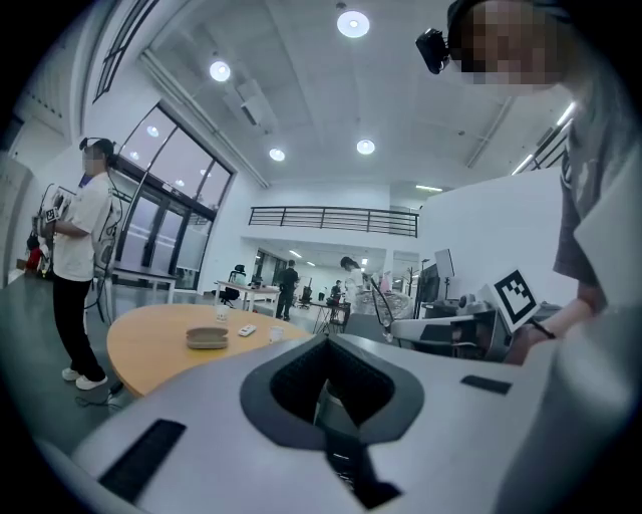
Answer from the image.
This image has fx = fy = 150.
Prompt: Is pixel 192,185 further back in the scene than the case located at 208,337? (Y/N)
Response: Y

Prompt: Which one is more in the foreground, pixel 309,197 or pixel 241,269?
Response: pixel 241,269

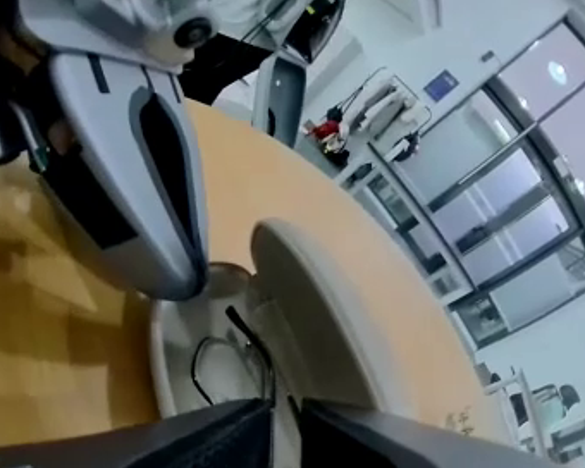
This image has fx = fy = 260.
Prompt: Is pixel 477,312 further back in the scene than pixel 393,314? (Y/N)
Response: Y

Prompt: Which one is more in the foreground, pixel 331,105 or pixel 394,258?
Response: pixel 394,258

